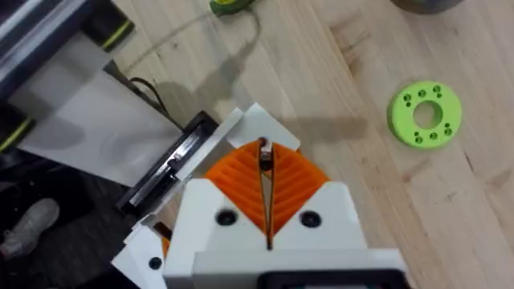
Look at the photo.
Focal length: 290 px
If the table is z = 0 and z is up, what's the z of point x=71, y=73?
26.9 cm

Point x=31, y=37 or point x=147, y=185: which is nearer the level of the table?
Point x=147, y=185

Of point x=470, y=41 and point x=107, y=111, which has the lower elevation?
Point x=470, y=41

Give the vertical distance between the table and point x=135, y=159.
21.2 cm

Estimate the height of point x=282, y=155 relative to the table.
27.7 cm

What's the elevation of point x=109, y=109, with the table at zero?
24.3 cm

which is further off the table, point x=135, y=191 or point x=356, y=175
Point x=135, y=191

